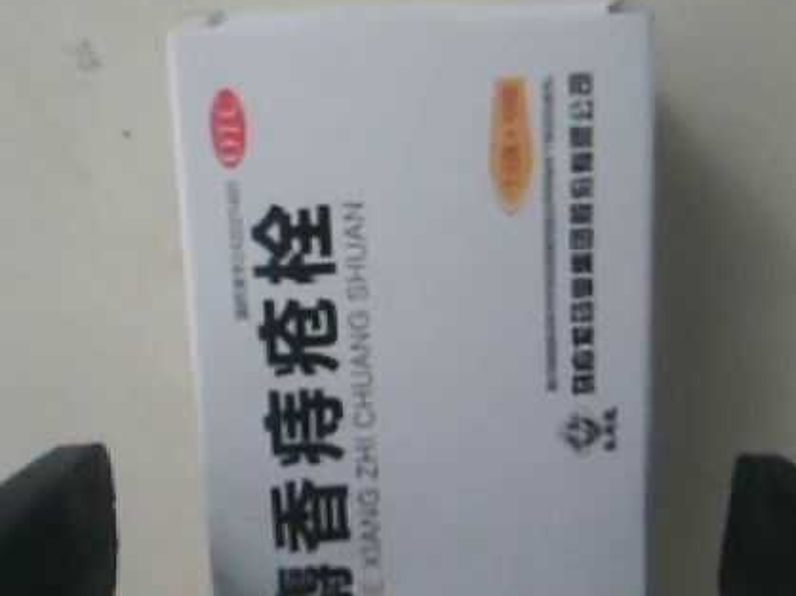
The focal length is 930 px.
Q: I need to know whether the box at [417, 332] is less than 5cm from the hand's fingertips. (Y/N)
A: Y
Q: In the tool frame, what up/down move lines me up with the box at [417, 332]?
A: up 2.4cm
